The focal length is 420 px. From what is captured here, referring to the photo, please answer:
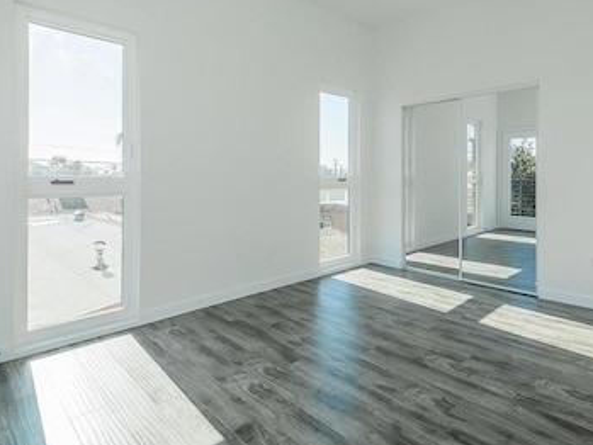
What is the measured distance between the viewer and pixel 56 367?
9.58ft

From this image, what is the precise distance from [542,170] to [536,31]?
4.67 feet

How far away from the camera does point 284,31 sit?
4.47 metres

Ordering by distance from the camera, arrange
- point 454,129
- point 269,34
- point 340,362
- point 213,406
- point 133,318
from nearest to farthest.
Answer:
point 213,406, point 340,362, point 133,318, point 269,34, point 454,129

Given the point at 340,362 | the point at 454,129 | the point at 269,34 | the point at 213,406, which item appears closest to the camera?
the point at 213,406

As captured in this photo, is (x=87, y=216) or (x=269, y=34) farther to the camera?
(x=269, y=34)

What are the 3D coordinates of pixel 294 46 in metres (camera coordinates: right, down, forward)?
(-0.01, -2.02, 4.60)

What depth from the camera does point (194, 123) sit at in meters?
3.79

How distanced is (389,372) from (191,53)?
309 cm

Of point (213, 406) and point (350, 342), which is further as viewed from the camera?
point (350, 342)

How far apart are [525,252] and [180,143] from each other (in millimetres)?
4435

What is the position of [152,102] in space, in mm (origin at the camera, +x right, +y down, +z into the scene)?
(-1202, -1027, 3508)

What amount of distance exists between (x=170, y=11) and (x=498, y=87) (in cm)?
340

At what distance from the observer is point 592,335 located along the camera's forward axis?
329 cm

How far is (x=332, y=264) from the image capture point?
17.6 feet

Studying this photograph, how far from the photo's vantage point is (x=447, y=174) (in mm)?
5493

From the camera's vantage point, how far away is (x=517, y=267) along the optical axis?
5.08 metres

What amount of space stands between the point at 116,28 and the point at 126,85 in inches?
17.7

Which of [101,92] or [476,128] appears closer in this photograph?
[101,92]

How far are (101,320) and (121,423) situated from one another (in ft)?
4.40

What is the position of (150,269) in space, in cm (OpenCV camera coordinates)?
(-120, 36, 363)

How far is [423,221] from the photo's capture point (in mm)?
5681

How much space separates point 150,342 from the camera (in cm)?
331
